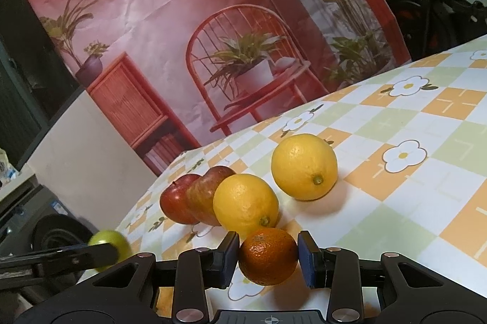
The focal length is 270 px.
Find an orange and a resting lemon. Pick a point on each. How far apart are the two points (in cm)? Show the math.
Orange: at (269, 252), depth ~ 13.4 cm
Resting lemon: at (303, 162), depth ~ 20.3 cm
Offset in the image plane ~ 5.6 cm
Depth offset = 20.3 - 13.4 = 6.9 cm
Straight-line distance = sqrt(offset in the image plane**2 + depth offset**2) = sqrt(5.6**2 + 6.9**2) = 8.9 cm
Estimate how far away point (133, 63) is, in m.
0.793
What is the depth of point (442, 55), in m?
0.300
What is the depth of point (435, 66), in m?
0.289
